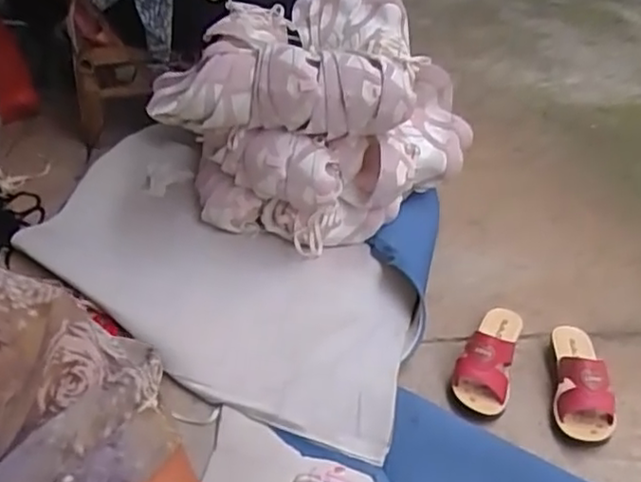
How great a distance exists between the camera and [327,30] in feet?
4.162

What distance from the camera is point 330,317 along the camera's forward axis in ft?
3.767

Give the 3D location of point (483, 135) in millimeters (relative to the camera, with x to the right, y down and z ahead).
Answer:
(403, -262, 1670)

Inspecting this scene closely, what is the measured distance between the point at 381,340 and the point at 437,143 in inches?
16.44

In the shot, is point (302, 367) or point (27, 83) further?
point (27, 83)

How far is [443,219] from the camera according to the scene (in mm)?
1360

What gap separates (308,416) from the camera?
968 millimetres

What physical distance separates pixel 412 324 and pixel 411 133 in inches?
14.48

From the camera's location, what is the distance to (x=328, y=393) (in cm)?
99.6

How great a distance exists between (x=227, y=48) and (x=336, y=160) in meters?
0.272

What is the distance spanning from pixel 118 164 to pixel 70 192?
0.121 metres

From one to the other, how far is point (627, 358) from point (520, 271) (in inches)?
10.02

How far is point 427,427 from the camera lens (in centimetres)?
95.6

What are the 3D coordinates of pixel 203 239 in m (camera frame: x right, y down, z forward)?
(-0.236, -0.003, 1.358)

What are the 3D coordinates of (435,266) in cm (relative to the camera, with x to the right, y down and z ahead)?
(22.1, 4.8, 129.2)

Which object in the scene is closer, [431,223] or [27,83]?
[431,223]

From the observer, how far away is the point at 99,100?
4.962 feet

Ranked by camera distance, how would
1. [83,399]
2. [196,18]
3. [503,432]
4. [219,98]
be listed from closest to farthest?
[83,399] < [503,432] < [219,98] < [196,18]

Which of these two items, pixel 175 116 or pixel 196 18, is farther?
pixel 196 18

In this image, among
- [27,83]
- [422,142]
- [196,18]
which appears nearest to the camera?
[422,142]

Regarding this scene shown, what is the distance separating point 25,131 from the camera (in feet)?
5.087

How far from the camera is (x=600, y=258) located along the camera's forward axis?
132.4 centimetres

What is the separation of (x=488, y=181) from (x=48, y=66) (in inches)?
43.49
